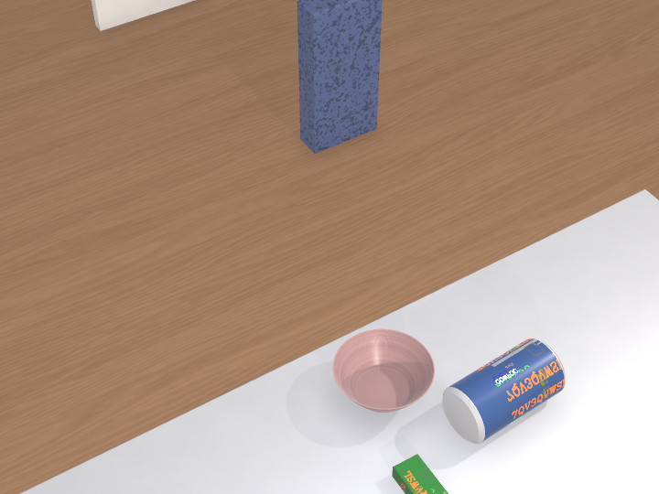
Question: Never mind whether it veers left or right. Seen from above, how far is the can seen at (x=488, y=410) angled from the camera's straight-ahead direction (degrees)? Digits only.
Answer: 54

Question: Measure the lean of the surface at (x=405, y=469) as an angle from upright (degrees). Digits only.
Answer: 90

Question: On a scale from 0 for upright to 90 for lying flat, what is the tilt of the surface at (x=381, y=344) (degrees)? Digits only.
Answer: 32

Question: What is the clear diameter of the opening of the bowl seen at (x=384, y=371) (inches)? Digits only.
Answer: 4.2

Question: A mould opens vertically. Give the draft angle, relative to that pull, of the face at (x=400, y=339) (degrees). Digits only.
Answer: 29

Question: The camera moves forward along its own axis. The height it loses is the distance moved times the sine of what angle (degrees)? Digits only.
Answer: 45

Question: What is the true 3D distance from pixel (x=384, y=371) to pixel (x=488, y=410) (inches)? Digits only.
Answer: 5.7

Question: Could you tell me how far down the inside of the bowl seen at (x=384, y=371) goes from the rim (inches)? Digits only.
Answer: 1.5

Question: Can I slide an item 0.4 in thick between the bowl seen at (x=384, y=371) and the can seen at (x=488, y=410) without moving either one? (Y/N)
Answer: Y

